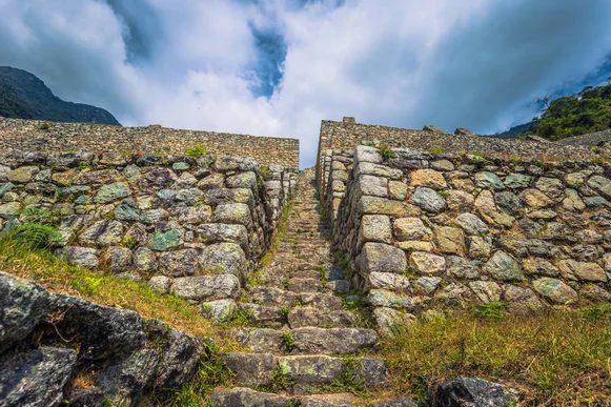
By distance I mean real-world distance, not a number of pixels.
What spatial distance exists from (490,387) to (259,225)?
420cm

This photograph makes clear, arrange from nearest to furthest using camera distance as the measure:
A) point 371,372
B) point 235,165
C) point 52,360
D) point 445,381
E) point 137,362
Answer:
point 52,360 < point 137,362 < point 445,381 < point 371,372 < point 235,165

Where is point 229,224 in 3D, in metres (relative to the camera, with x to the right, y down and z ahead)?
(-1.08, 0.30, 4.14)

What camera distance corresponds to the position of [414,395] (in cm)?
217

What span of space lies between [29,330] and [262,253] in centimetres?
445

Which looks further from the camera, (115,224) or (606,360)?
(115,224)

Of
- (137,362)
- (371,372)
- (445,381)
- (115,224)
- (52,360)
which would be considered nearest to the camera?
(52,360)

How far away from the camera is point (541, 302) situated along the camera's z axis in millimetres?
3703

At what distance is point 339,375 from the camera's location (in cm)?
251

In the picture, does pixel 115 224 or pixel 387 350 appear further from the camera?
pixel 115 224

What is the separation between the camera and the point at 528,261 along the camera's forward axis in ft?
13.3

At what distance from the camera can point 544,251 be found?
4120mm

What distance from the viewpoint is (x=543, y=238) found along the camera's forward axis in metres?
4.28

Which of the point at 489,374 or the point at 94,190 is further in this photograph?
the point at 94,190

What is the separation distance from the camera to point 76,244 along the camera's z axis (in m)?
3.79

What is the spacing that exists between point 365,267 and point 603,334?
2229 mm

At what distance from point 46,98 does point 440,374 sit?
4308 inches

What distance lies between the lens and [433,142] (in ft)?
60.1

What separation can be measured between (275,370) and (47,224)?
3.69 m

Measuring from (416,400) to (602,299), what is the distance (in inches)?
139

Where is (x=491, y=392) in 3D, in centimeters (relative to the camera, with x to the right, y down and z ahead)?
(115, 117, 177)

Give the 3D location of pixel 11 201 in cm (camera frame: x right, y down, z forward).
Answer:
(-424, -3, 420)

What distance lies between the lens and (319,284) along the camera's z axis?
4.65 m
